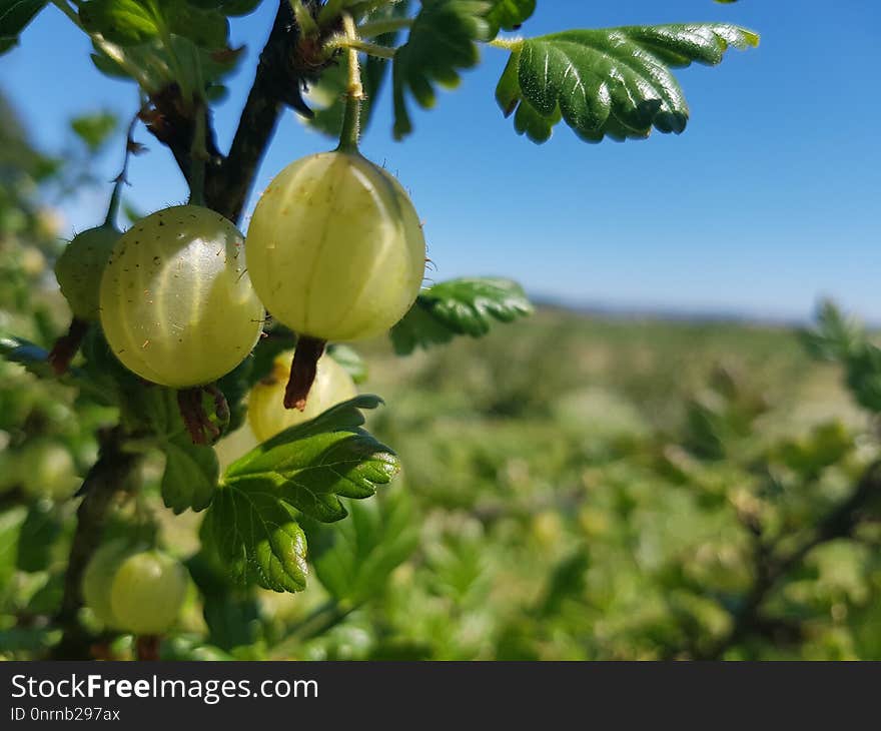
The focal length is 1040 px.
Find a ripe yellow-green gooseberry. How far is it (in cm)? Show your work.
Location: (334, 254)
Edge pixels: (304, 407), (350, 152)
Span in the image = sqrt((350 - 304)^2 + (407 - 152)^2) = 259 px
True span: about 2.6 cm
Depth = focal length * true span / span in the image = 1040 * 2.6 / 259 = 10.4 cm
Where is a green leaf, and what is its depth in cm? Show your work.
Location: (610, 77)
Edge pixels: (498, 101), (756, 45)
Span in the image = sqrt((756 - 498)^2 + (101 - 45)^2) = 264 px
True span: about 2.9 cm
Depth = focal length * true span / span in the image = 1040 * 2.9 / 264 = 11.4 cm
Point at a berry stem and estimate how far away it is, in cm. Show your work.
Location: (351, 92)
Edge pixels: (350, 15), (350, 151)
Span in the image = 151 - 15 = 136 px
True span: about 1.4 cm
Depth = focal length * true span / span in the image = 1040 * 1.4 / 136 = 10.7 cm
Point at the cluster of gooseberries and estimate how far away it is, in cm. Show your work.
Location: (289, 272)
Edge pixels: (58, 347), (421, 233)
Span in the image = sqrt((421 - 58)^2 + (347 - 233)^2) = 380 px
True span: about 4.0 cm
Depth = focal length * true span / span in the image = 1040 * 4.0 / 380 = 10.9 cm
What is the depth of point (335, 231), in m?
0.105
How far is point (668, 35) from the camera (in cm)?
11.8
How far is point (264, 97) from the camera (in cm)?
12.2
